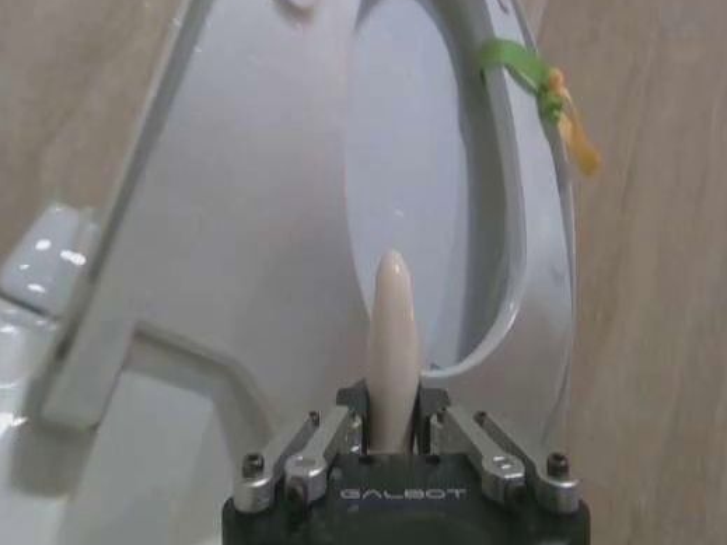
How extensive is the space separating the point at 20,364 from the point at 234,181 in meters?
0.161

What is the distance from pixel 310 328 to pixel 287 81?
0.107 m

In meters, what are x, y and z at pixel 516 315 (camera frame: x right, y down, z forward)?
(0.124, 0.027, 0.368)

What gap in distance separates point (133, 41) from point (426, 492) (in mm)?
462

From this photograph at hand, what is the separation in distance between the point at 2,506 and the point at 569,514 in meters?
0.248

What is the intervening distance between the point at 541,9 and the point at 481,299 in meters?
0.768

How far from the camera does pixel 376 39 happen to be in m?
0.398

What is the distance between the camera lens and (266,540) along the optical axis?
111 mm

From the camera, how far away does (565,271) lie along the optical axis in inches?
16.81

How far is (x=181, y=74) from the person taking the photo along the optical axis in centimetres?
21.7

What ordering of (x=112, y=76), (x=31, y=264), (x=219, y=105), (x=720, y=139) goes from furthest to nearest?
(x=720, y=139), (x=112, y=76), (x=31, y=264), (x=219, y=105)

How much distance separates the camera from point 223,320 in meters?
0.246

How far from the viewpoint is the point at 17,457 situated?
0.228 meters

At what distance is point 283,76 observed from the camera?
24.6 cm

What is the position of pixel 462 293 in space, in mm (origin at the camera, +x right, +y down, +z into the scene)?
(98, 16, 446)

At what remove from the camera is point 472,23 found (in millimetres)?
451

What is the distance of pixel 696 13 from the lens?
0.752 meters

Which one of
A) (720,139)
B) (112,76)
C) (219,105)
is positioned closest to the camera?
(219,105)

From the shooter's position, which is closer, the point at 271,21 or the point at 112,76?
the point at 271,21

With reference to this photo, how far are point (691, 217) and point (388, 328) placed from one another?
69.0cm

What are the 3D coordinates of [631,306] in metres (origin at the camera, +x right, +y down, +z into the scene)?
(0.416, 0.040, 0.694)

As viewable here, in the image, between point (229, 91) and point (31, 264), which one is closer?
point (229, 91)

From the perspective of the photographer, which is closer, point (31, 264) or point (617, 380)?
point (31, 264)
